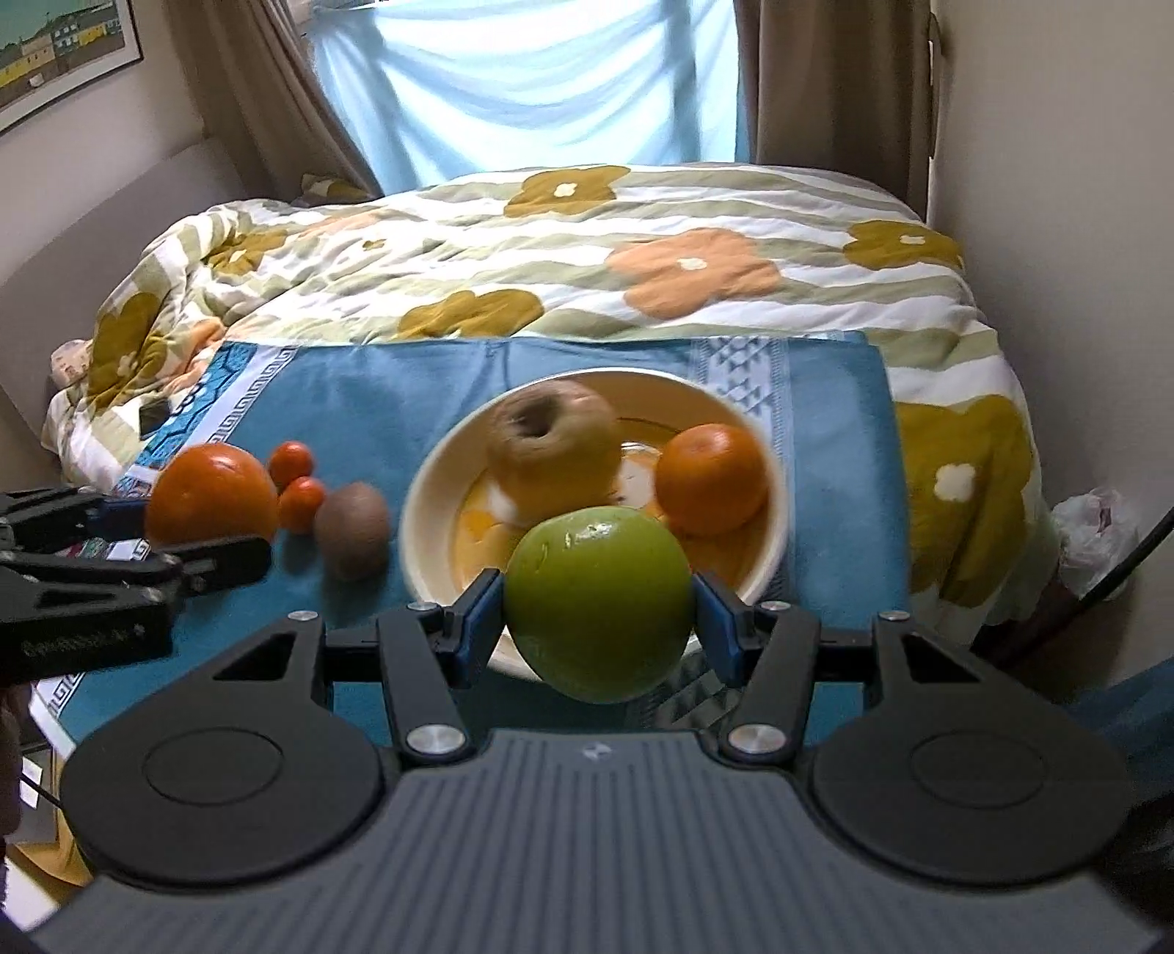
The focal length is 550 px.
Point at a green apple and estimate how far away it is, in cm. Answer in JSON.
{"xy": [601, 581], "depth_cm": 11.9}
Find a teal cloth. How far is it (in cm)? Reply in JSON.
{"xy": [373, 409], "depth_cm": 41.2}
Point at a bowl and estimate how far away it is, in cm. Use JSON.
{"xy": [662, 398], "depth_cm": 33.9}
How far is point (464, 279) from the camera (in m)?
0.972
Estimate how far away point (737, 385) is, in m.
0.372
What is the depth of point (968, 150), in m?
0.862
